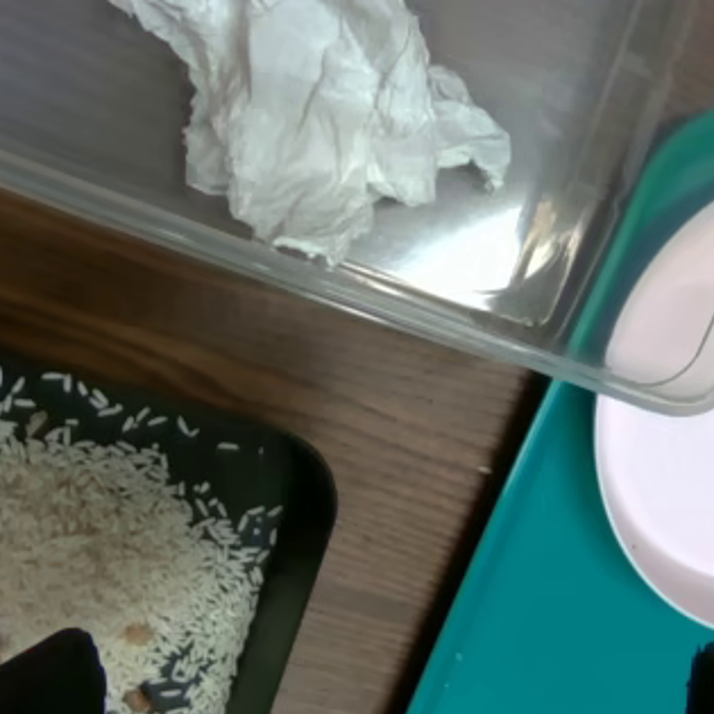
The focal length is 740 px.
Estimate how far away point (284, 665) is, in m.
0.263
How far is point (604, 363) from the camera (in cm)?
26.4
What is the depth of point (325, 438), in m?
0.269
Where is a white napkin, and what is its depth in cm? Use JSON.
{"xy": [329, 125], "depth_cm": 21.1}
